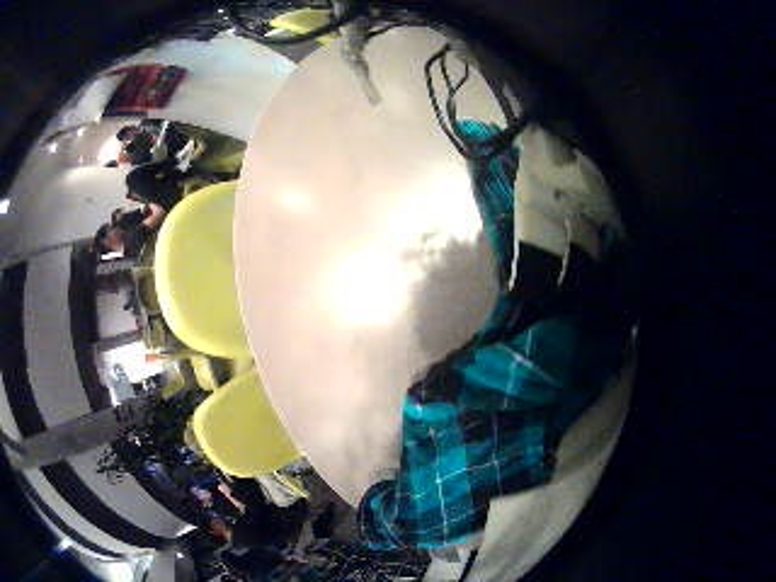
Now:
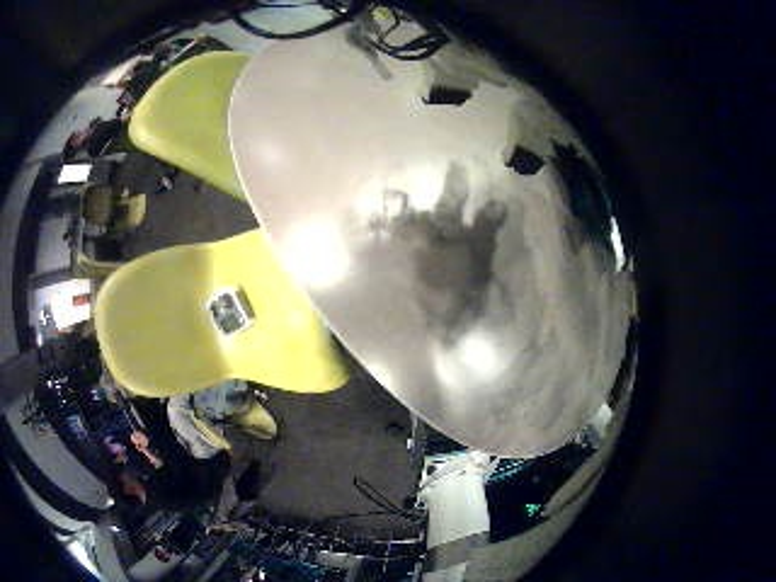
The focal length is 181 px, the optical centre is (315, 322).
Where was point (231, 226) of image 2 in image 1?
hidden
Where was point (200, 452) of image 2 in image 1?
[280, 500]
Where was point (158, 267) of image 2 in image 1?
[237, 390]
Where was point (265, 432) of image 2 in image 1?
hidden
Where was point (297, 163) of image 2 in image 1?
[327, 454]
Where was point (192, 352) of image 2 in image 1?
[274, 440]
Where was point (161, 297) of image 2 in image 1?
[244, 407]
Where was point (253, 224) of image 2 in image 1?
hidden
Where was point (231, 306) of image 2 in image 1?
hidden
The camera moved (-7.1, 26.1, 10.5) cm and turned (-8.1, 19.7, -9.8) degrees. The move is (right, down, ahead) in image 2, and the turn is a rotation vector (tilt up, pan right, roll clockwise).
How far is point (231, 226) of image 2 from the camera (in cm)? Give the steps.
Same point in image 1: hidden, so can't triangulate
Estimated depth ≈ 108.1 cm
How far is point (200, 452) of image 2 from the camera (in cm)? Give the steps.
Same point in image 1: (280, 500)
Lens distortion: too large to triangulate
Estimated depth ≈ 78.0 cm
